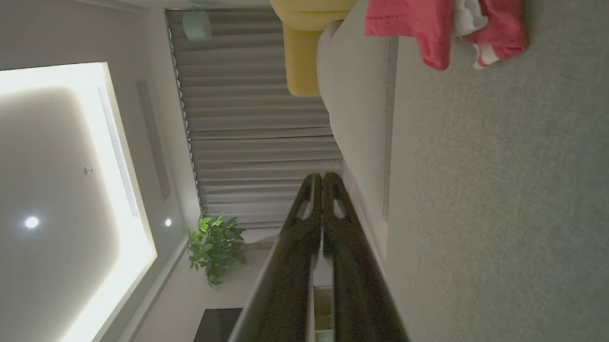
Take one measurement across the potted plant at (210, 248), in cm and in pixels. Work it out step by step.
Actual size ≈ 67.0 cm
Edges: (190, 267), (236, 226)
Size in pixels = √((236 − 190)² + (267 − 226)²) = 62 px
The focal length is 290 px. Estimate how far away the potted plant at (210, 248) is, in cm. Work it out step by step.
Depth = focal length × actual size / size in pixels = 290 × 67.0 / 62 = 313.4 cm
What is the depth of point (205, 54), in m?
3.497
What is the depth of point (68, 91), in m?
2.378
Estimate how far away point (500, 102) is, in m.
0.164
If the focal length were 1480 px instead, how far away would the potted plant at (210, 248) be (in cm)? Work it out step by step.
Depth = focal length × actual size / size in pixels = 1480 × 67.0 / 62 = 1599.4 cm
